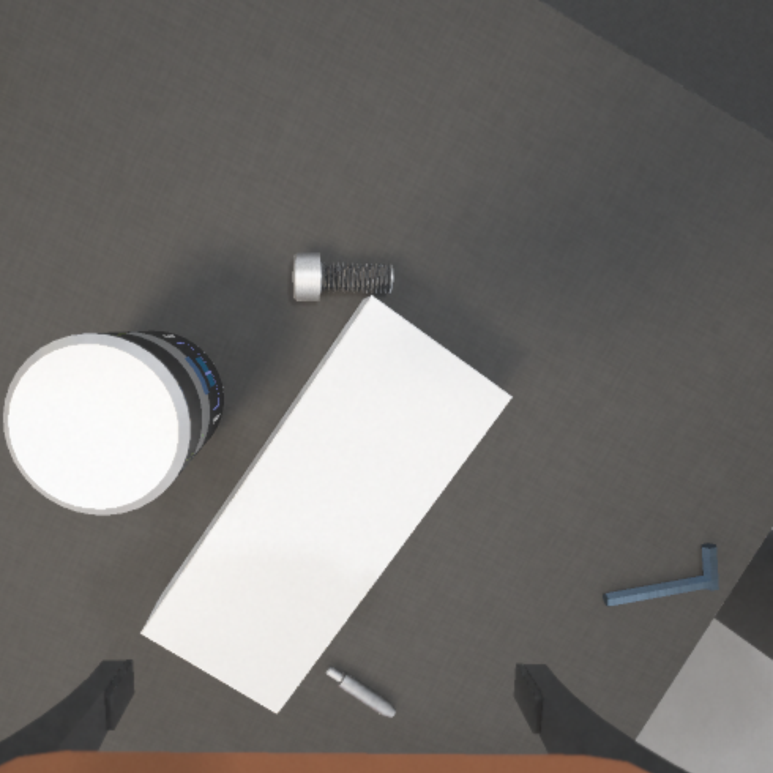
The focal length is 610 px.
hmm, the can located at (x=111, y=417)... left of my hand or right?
That's left.
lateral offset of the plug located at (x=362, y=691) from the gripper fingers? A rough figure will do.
That's 2 centimetres right.
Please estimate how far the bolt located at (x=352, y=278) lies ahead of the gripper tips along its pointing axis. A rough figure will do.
Approx. 19 centimetres.
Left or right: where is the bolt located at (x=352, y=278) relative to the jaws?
My answer: right.
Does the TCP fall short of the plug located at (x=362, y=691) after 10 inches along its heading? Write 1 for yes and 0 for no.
0
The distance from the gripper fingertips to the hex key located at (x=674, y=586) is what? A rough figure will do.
Around 31 centimetres, I'd say.
